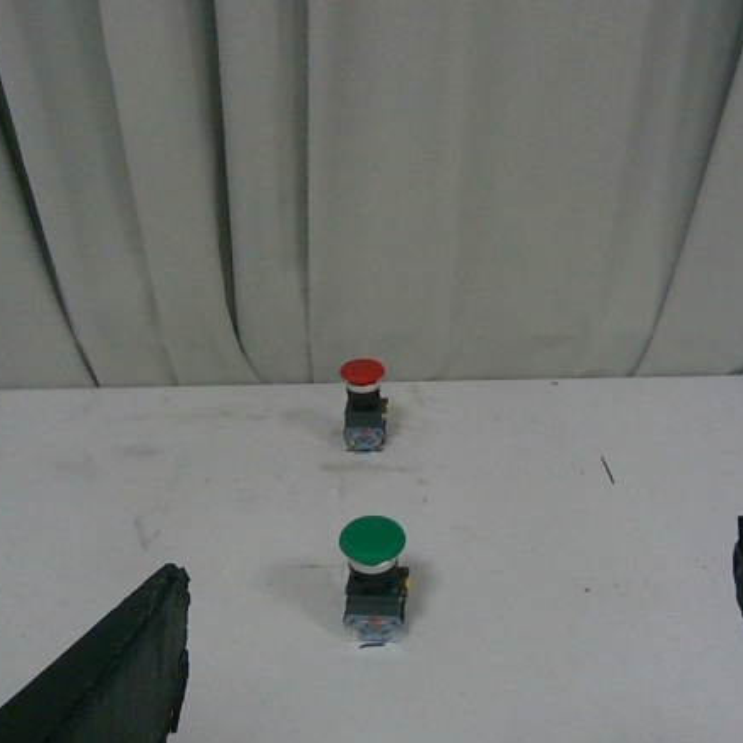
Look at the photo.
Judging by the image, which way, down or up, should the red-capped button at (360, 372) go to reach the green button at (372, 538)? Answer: Down.
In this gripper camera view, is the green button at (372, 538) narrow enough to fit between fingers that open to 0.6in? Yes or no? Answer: No.
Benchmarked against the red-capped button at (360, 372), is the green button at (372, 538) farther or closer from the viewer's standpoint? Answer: Closer.
